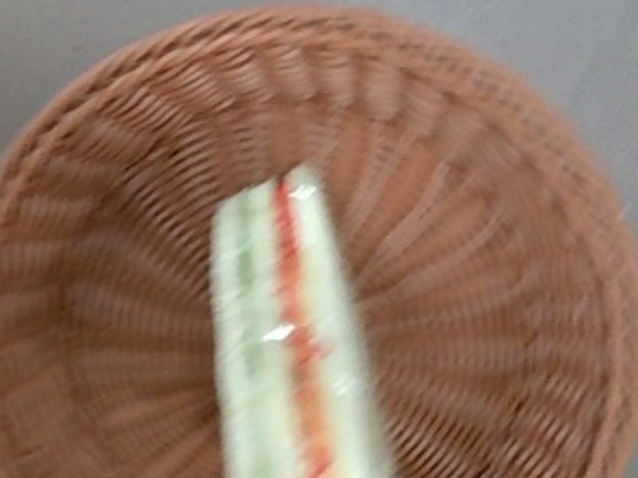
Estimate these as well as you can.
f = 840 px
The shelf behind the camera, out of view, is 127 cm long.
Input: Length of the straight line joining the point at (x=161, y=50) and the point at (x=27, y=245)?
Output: 10.7 cm
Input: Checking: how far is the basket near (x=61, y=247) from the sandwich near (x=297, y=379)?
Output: 14.3 cm
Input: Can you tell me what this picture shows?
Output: A slightly blurry view from above of a plastic-wrapped sandwich lying in a round brown woven basket on a grey surface.
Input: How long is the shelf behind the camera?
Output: The shelf behind the camera is 127 cm long.
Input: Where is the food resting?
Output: In the woven basket
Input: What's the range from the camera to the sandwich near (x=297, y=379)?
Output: 30.1 cm
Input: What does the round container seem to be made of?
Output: Woven wicker or rattan
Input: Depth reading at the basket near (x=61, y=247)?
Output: 37.9 cm
